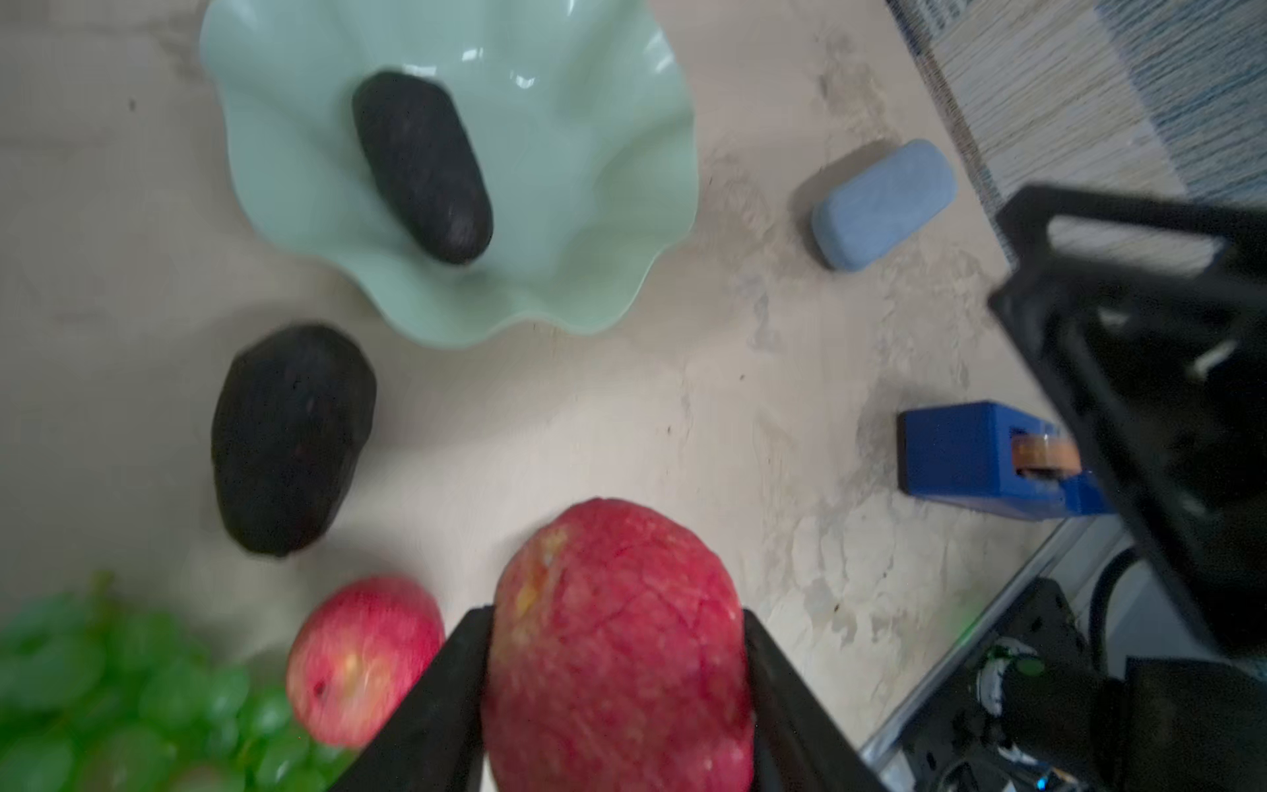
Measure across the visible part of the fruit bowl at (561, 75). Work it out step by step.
Real size: about 21.1 cm
Opposite edges: (231, 173), (697, 173)
Apparent size = 697 - 231 = 466 px
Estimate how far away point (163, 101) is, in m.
0.223
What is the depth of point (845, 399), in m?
0.334
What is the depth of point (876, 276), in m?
0.369
